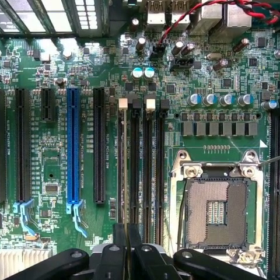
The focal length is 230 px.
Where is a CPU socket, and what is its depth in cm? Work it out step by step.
Pixel: (215, 213)
Edges: (169, 206), (263, 208)
Size in pixels = √((263 − 169)² + (208 − 206)²) = 94 px
Physical size ≈ 7.8 cm
Depth = focal length × physical size ÷ size in pixels = 230 × 7.8 ÷ 94 = 19.1 cm
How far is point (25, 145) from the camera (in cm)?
18.5
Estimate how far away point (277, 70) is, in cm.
18.5
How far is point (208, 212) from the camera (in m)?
0.187
